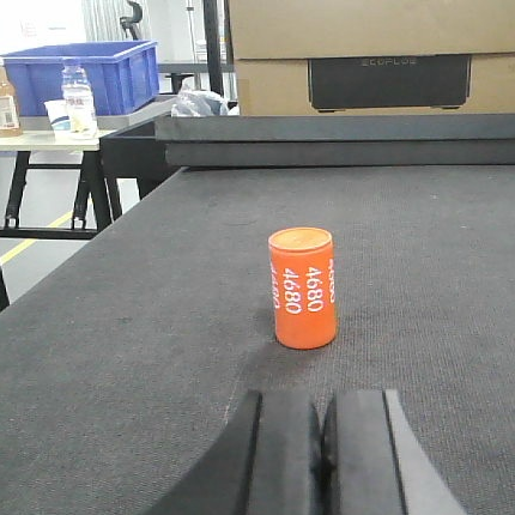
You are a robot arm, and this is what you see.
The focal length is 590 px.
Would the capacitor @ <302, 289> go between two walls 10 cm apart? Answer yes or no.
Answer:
Yes.
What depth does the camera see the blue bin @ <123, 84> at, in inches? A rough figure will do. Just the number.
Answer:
61
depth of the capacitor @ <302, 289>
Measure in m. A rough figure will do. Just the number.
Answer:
0.41
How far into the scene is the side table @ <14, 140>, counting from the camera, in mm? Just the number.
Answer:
1445
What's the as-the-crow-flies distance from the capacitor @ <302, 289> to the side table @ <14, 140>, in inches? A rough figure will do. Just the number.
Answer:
51
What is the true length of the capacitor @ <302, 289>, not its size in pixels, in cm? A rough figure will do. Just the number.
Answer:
9
